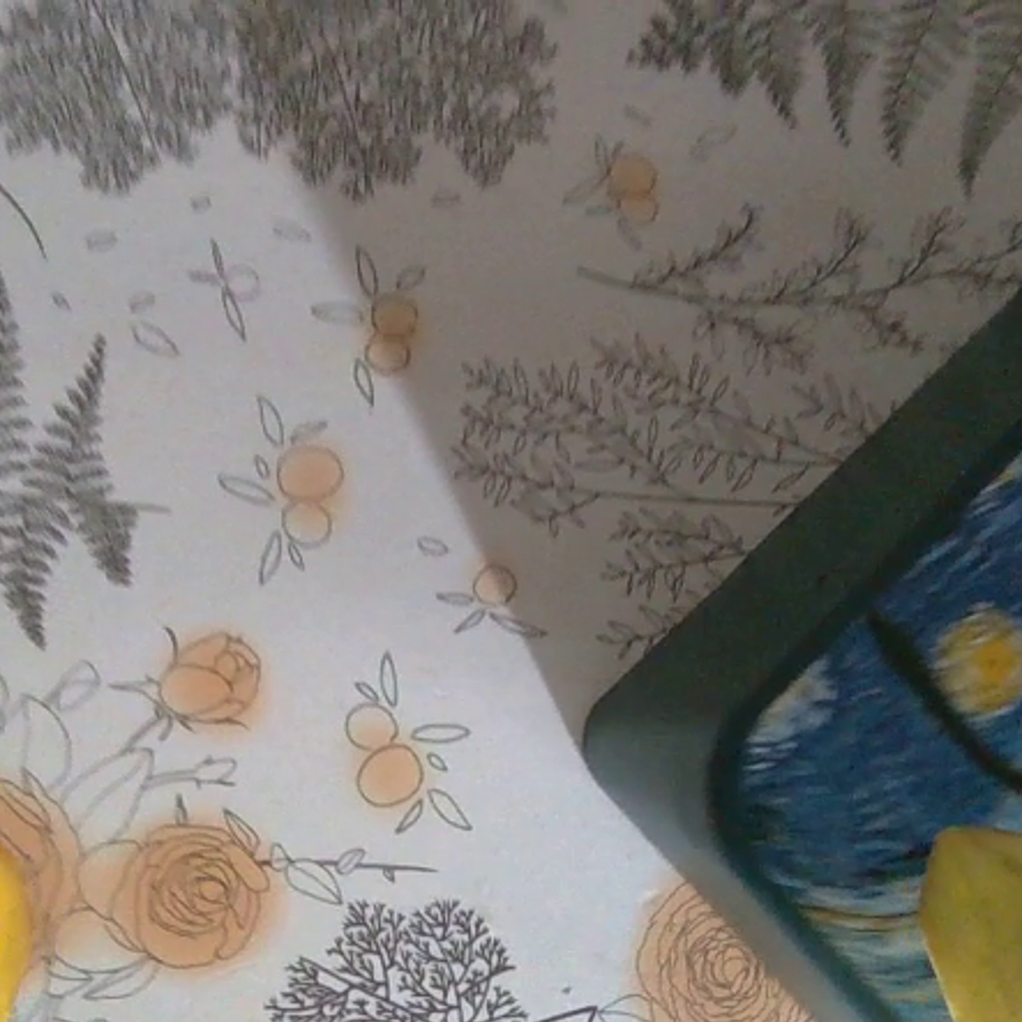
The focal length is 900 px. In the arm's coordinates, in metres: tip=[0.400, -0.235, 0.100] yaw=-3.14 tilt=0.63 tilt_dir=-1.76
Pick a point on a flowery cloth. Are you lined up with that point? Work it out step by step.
Flowery cloth: at (241, 402)
Where the gripper would land, going straight down: (413, 801)
Gap right in the picture ≈ -0.034 m
Gap up in the picture ≈ 0.079 m
Picture right, in the arm's axes = (cos(yaw), sin(yaw)) = (cos(-3.14), sin(-3.14)) = (-1.000, -0.002)
Picture up, in the arm's axes = (-sin(yaw), cos(yaw)) = (0.002, -1.000)
Move = gap right × picture right + gap up × picture up = -0.034 × (-1.000, -0.002) + 0.079 × (0.002, -1.000) = (0.034, -0.079) m
Target = tip + move = (0.400, -0.235) + (0.034, -0.079) = (0.434, -0.314) m
Distance to move = √(0.034² + (-0.079)²) = 0.086 m
Lined up (within 0.02 m)? 0.086 ≥ 0.02, so no
